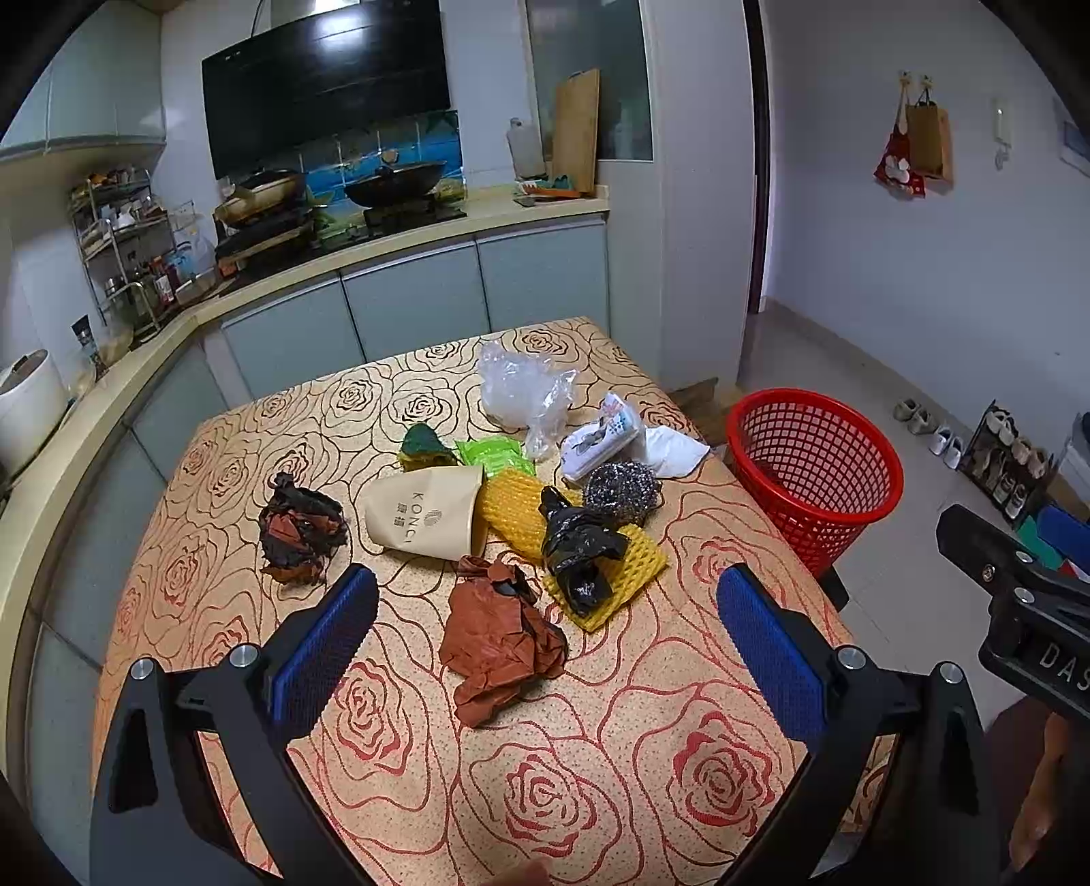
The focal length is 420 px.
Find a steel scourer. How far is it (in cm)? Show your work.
Position in the image: (622, 486)
Opposite edges: (591, 473), (658, 508)
Size in pixels = sqrt((658 - 591)^2 + (508 - 473)^2) = 76 px
Real size ≈ 5.6 cm
Depth = focal length * real size / size in pixels = 420 * 5.6 / 76 = 30.9 cm
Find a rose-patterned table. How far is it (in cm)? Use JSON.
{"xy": [580, 784], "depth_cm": 17.4}
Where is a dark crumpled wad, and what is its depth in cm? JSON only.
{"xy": [300, 529], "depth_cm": 28.7}
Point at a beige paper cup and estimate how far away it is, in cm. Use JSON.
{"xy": [423, 512], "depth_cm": 29.6}
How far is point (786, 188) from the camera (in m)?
1.67
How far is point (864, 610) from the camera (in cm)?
81.9
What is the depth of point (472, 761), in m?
0.19
